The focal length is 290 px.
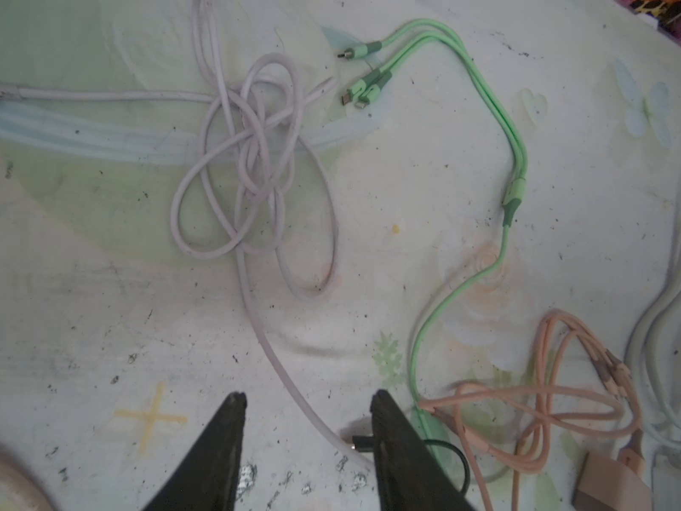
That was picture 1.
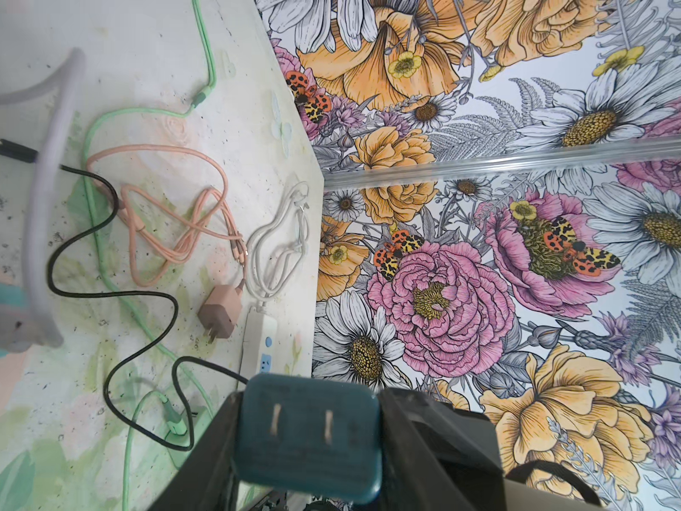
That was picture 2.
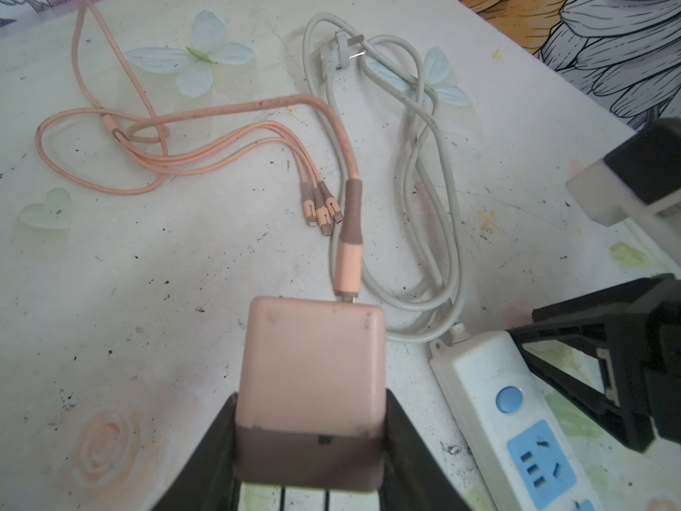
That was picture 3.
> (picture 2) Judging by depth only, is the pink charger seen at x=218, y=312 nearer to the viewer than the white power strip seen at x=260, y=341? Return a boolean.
True
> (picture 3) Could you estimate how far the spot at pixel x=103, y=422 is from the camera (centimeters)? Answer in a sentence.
It's about 15.9cm away.
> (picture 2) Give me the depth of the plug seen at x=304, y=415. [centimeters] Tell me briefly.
7.9cm.
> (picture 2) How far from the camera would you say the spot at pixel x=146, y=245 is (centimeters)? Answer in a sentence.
I'd estimate 24.1cm.
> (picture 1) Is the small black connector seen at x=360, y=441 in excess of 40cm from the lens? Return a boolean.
False
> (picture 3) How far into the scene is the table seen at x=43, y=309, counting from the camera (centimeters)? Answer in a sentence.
It's 16.8cm away.
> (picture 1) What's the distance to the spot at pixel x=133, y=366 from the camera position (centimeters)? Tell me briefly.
Depth: 13.6cm.
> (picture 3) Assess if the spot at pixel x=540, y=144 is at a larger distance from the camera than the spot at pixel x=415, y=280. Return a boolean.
True
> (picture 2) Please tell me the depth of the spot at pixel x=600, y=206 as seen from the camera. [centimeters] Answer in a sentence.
It's roughly 80.8cm from the lens.
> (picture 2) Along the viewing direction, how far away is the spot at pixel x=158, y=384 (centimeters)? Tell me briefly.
Close to 25.3cm.
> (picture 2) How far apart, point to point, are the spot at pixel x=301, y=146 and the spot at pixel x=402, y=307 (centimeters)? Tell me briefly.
48.2cm
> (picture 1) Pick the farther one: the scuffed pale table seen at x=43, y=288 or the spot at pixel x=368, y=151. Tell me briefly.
The spot at pixel x=368, y=151.
